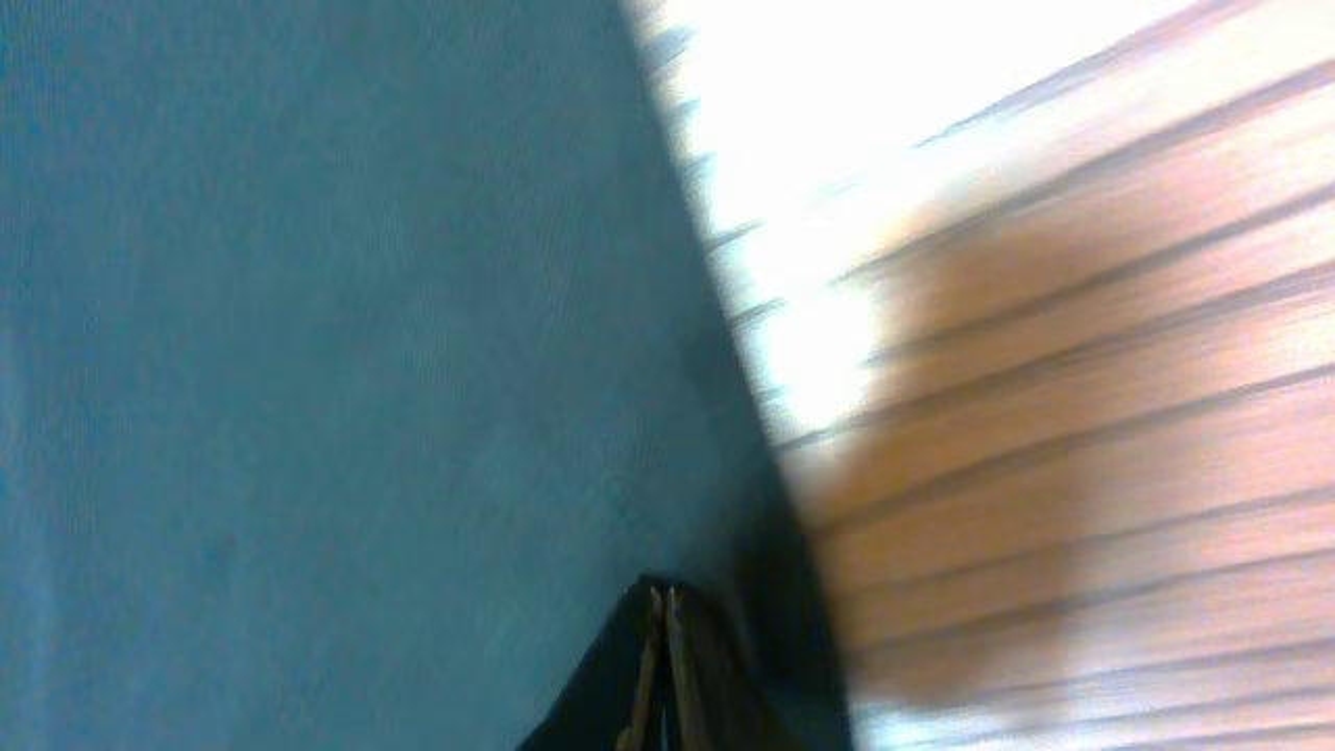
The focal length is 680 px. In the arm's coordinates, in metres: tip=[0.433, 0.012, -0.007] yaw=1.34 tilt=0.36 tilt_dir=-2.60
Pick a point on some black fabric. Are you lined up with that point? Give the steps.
Black fabric: at (378, 416)
Where the gripper would land: (667, 607)
Offset right in the picture ≈ -0.048 m
Offset up in the picture ≈ 0.026 m
Picture right, in the arm's axes = (cos(yaw), sin(yaw)) = (cos(1.34), sin(1.34)) = (0.229, 0.973)
Picture up, in the arm's axes = (-sin(yaw), cos(yaw)) = (-0.973, 0.229)
Move = offset right * picture right + offset up * picture up = -0.048 * (0.229, 0.973) + 0.026 * (-0.973, 0.229) = (-0.036, -0.041) m
Target = tip + move = (0.433, 0.012) + (-0.036, -0.041) = (0.397, -0.029) m
Distance to move = sqrt((-0.036)^2 + (-0.041)^2) = 0.055 m
Lined up (within 0.02 m)? 0.055 >= 0.02, so no
